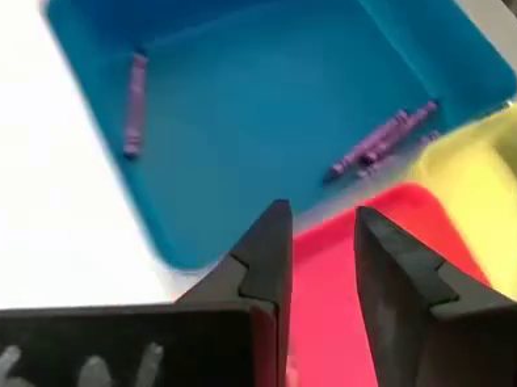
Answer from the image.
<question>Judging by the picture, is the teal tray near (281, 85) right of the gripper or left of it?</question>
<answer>left</answer>
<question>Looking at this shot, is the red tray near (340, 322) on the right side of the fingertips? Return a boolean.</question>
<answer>True</answer>
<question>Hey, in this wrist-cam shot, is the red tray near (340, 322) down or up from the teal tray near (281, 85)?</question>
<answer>down</answer>
